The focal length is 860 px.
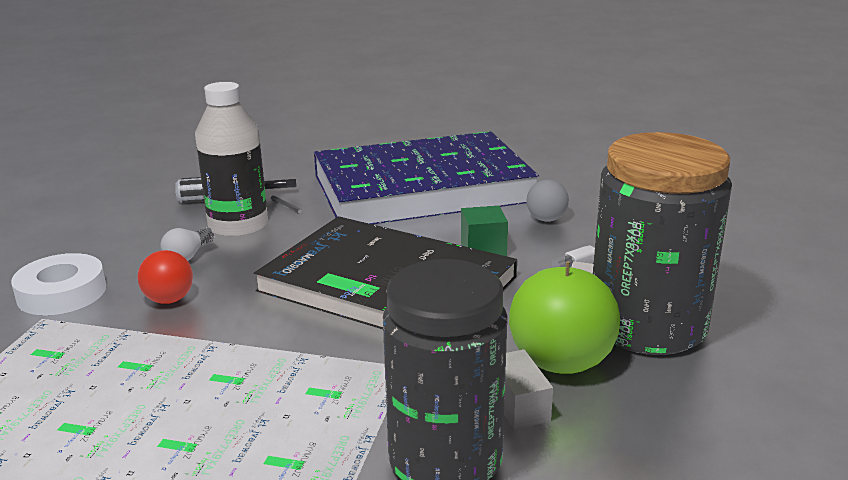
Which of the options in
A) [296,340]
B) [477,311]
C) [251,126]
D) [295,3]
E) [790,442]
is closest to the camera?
[477,311]

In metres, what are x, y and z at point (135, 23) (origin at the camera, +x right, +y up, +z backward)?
(-0.538, 0.404, -1.611)

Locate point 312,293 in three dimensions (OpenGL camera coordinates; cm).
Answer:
(-8.8, -4.2, -68.4)

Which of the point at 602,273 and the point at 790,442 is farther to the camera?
the point at 602,273

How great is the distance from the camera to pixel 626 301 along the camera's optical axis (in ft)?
1.996

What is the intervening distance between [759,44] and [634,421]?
3.424ft

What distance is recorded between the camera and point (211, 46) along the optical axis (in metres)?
1.448

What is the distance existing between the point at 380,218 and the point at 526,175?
0.152m

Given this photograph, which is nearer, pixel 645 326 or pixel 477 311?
pixel 477 311

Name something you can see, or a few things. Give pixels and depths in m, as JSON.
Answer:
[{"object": "bottle", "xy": [230, 164], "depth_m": 0.776}, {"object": "ball", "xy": [547, 200], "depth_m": 0.801}]

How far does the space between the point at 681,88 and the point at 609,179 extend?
670 mm

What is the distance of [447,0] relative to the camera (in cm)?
176.1

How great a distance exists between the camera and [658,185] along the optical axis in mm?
565

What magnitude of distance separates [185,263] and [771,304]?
1.531 feet

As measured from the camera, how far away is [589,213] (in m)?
0.841

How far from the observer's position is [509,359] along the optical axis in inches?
22.65

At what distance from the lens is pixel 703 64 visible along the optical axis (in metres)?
1.309

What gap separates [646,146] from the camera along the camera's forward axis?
0.603 m
